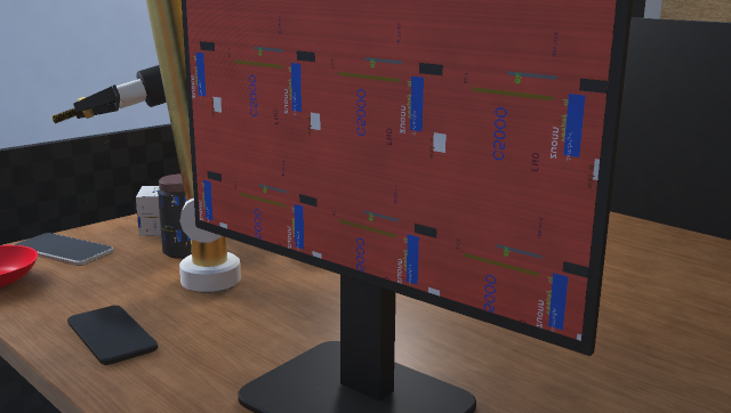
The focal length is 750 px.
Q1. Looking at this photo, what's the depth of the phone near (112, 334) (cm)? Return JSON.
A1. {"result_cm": 94.0}

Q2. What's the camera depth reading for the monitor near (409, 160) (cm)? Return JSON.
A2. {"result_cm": 68.3}

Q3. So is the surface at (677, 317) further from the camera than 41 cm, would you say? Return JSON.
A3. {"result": true}

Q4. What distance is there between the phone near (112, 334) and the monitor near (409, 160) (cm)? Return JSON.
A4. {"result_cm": 48.4}

